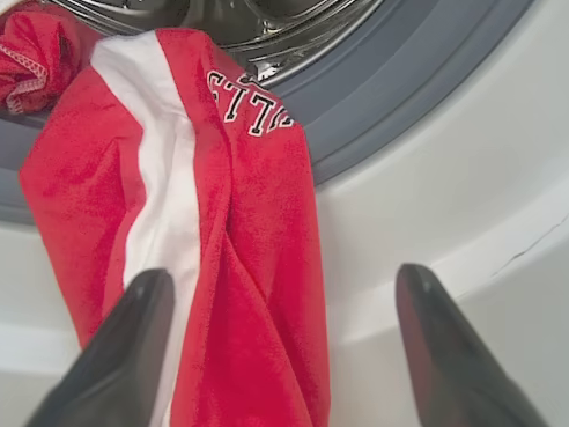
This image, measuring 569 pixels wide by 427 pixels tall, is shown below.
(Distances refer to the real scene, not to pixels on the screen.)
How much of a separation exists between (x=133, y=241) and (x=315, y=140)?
8.2 centimetres

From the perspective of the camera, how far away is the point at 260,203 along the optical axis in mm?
218

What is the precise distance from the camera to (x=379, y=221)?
25.4 cm

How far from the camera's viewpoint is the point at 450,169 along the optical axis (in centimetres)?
23.5

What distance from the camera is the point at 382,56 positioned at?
21.1cm

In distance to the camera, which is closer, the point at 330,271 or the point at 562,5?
the point at 562,5

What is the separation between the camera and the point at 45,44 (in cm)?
26.3

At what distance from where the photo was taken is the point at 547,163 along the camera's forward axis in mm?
225

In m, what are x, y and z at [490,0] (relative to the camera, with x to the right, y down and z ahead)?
(0.070, -0.072, 0.194)

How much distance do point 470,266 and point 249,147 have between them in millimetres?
114

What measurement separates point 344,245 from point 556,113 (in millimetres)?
104

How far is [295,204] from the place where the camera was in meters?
0.219

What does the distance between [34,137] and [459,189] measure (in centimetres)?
19.2

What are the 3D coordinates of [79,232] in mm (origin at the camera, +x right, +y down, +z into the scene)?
(-82, 8, 226)

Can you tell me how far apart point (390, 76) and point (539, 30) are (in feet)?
0.175

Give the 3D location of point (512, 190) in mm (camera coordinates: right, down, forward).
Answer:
(94, -9, 233)

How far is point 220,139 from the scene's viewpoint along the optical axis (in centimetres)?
22.1

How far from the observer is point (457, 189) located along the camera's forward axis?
0.240 meters

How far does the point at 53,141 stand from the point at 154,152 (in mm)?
46
